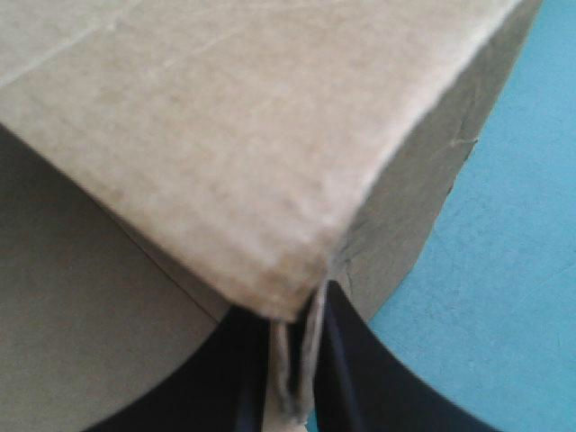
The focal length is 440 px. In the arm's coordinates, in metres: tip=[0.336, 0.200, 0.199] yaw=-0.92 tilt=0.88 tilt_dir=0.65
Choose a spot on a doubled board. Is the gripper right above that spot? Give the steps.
Doubled board: at (226, 135)
Going straight down, the gripper lands at: (286, 373)
Error right in the picture ≈ -0.017 m
Error up in the picture ≈ 0.028 m
Picture right, in the arm's axes = (cos(yaw), sin(yaw)) = (cos(-0.92), sin(-0.92)) = (0.606, -0.796)
Picture up, in the arm's axes = (-sin(yaw), cos(yaw)) = (0.796, 0.606)
Move = error right × picture right + error up × picture up = -0.017 × (0.606, -0.796) + 0.028 × (0.796, 0.606) = (0.012, 0.031) m
Target = tip + move = (0.336, 0.200) + (0.012, 0.031) = (0.348, 0.231) m
Distance to move = √(0.012² + 0.031²) = 0.033 m
Lined up (within 0.02 m)? 0.033 ≥ 0.02, so no
